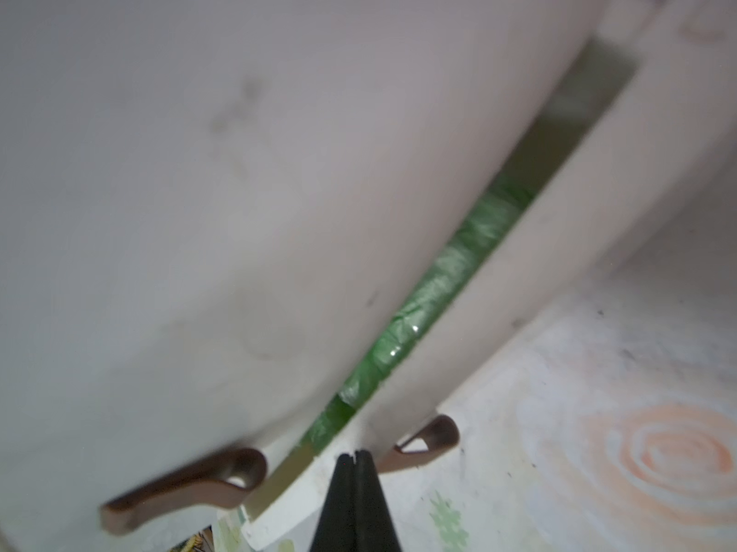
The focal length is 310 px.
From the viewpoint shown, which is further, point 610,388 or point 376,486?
point 610,388

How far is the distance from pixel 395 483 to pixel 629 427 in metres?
0.134

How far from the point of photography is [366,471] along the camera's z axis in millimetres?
81

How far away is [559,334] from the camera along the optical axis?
0.414 feet

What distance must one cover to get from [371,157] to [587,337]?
0.116 meters

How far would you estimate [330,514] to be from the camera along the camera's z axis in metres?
0.067

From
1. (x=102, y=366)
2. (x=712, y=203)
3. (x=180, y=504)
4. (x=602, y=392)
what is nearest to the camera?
(x=102, y=366)

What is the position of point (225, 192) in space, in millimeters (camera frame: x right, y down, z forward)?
(-18, -9, 37)

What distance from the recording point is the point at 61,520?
5.6 cm

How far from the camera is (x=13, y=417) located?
3.9cm

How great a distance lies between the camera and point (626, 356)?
0.112 metres

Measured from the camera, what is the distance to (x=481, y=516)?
0.510 feet

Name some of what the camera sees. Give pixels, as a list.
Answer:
- bottom drawer [564,215]

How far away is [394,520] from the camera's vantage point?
19.8 cm

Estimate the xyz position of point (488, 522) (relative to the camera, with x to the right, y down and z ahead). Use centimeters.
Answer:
(5.9, 11.4, 15.3)

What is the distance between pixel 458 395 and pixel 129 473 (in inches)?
5.48

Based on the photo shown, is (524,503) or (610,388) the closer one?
(610,388)

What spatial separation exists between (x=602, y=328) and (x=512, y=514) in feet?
0.302
